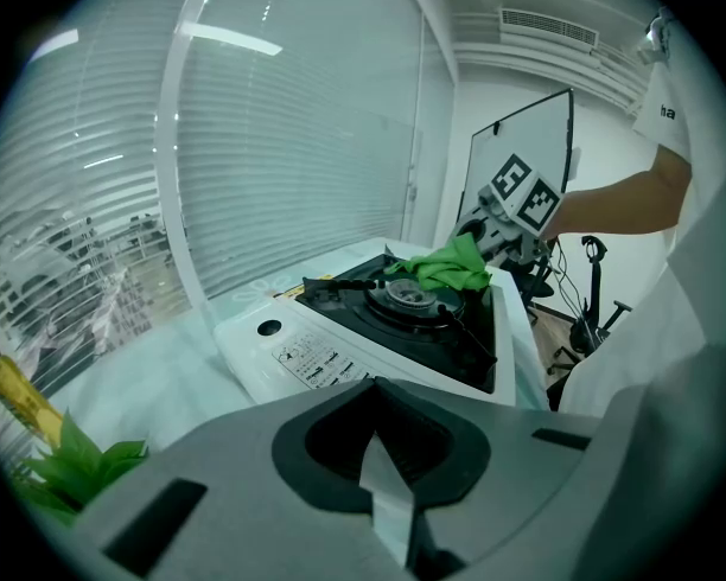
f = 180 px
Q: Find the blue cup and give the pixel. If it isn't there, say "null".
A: null
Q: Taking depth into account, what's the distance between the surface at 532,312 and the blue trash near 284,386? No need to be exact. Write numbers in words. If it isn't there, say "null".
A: null
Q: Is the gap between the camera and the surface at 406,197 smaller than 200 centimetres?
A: yes
